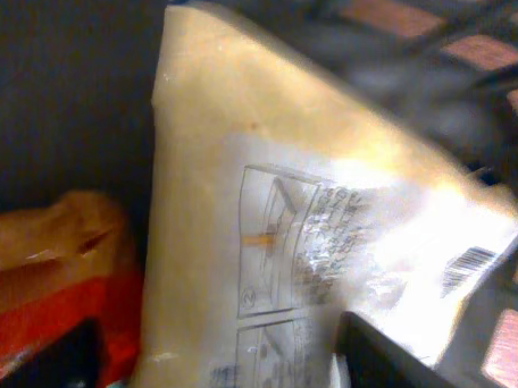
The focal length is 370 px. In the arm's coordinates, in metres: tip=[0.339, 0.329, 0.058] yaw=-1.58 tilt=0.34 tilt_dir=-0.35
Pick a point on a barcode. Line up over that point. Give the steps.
Barcode: at (468, 269)
Spot straight below the gripper: (219, 334)
Error right in the picture ≈ 0.086 m
Error up in the picture ≈ 0.009 m
Picture right, in the arm's axes = (cos(yaw), sin(yaw)) = (cos(-1.58), sin(-1.58)) = (-0.009, -1.000)
Picture up, in the arm's axes = (-sin(yaw), cos(yaw)) = (1.000, -0.009)
Move = error right * picture right + error up * picture up = 0.086 * (-0.009, -1.000) + 0.009 * (1.000, -0.009) = (0.008, -0.086) m
Target = tip + move = (0.339, 0.329) + (0.008, -0.086) = (0.347, 0.243) m
Length of the move = sqrt(0.008^2 + (-0.086)^2) = 0.086 m
Lined up to begin with (within 0.02 m)? 0.086 >= 0.02, so no
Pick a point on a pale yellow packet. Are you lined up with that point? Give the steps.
Pale yellow packet: at (290, 203)
Spot straight below the gripper: (219, 334)
Error right in the picture ≈ 0.017 m
Error up in the picture ≈ 0.034 m
Picture right, in the arm's axes = (cos(yaw), sin(yaw)) = (cos(-1.58), sin(-1.58)) = (-0.009, -1.000)
Picture up, in the arm's axes = (-sin(yaw), cos(yaw)) = (1.000, -0.009)
Move = error right * picture right + error up * picture up = 0.017 * (-0.009, -1.000) + 0.034 * (1.000, -0.009) = (0.034, -0.017) m
Target = tip + move = (0.339, 0.329) + (0.034, -0.017) = (0.373, 0.312) m
Length of the move = sqrt(0.034^2 + (-0.017)^2) = 0.038 m
Lined up (within 0.02 m)? 0.038 >= 0.02, so no
